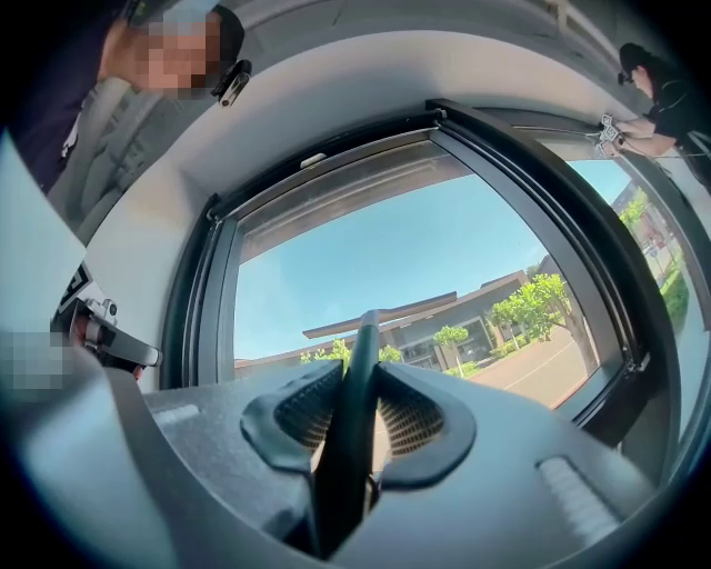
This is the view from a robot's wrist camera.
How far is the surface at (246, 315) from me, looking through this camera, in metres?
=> 0.409 metres, roughly.
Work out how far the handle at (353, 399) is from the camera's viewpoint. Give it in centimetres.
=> 8.4 centimetres, roughly.
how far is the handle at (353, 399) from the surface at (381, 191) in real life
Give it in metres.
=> About 0.471 metres apart.
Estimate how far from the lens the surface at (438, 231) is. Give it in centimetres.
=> The depth is 33.0 centimetres.
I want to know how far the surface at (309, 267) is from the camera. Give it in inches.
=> About 16.0 inches from the camera.
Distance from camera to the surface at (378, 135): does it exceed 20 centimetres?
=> Yes.
